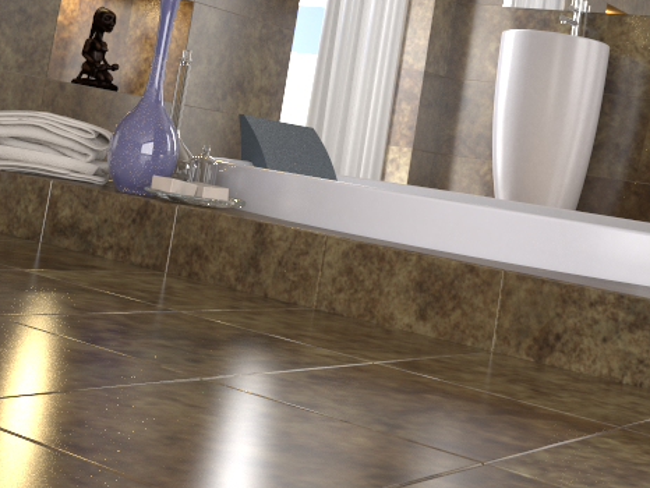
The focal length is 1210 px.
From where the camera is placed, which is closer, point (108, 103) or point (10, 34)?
point (10, 34)

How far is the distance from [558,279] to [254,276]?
0.56m

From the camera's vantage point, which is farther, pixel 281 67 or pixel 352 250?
pixel 281 67

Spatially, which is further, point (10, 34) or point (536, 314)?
point (10, 34)

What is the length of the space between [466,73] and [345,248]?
3.64m

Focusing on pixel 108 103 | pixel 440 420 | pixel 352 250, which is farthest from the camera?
pixel 108 103

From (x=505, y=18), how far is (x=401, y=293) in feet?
12.1

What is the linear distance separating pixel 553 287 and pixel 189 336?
56 cm

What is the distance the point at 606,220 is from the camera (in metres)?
3.66

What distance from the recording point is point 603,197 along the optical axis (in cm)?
513

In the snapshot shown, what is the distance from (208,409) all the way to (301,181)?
1.11 metres

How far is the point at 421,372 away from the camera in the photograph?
156 cm

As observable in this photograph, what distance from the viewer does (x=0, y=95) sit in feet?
11.6

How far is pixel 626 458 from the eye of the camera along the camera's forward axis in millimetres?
1236

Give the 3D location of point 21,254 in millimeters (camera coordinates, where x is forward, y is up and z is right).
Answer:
(2168, -13, -529)

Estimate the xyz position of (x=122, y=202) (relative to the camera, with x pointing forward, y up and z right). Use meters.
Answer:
(2.31, 0.08, -0.38)

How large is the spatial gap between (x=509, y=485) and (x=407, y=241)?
3.50 ft

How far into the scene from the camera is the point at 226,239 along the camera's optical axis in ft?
7.08

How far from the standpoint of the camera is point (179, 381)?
1.28 m

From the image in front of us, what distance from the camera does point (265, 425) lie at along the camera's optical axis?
113 centimetres

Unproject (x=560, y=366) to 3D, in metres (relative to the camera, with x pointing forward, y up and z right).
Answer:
(1.80, -0.17, 0.34)

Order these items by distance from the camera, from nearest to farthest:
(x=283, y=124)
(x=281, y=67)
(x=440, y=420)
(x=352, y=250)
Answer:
(x=440, y=420) → (x=352, y=250) → (x=283, y=124) → (x=281, y=67)

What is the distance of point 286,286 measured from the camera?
2.08 metres
